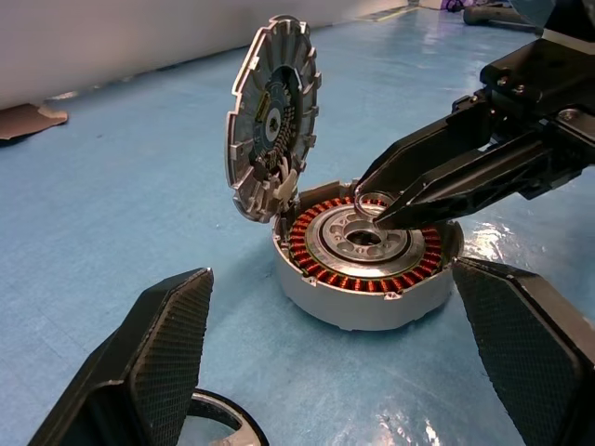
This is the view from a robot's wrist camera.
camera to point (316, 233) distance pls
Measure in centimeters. The camera is 19.2cm from point (316, 233).
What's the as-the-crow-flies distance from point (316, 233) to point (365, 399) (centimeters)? ~8.1cm
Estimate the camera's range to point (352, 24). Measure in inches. 31.5in.
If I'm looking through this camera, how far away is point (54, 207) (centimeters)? Depth: 27.8cm.
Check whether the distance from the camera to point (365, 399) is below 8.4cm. No.
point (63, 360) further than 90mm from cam Yes.
